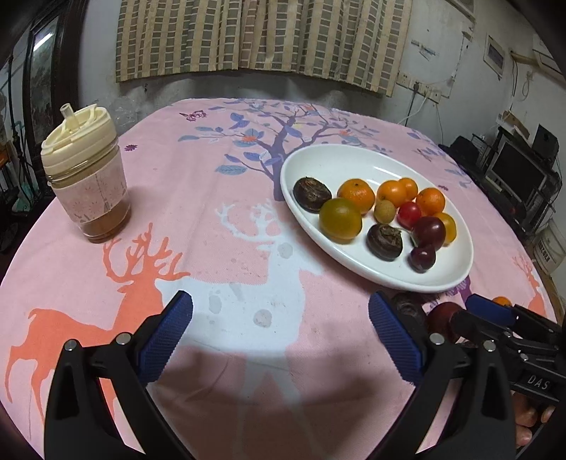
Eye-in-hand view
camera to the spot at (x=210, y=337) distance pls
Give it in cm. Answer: 13.1 centimeters
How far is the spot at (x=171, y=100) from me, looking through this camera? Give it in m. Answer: 0.905 meters
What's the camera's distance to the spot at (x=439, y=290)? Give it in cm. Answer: 14.1 centimeters
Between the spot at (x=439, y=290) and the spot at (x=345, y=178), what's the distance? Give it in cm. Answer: 20.1 centimeters
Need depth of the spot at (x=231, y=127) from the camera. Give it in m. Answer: 0.393 meters
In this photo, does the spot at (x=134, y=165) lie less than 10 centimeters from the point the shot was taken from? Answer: No
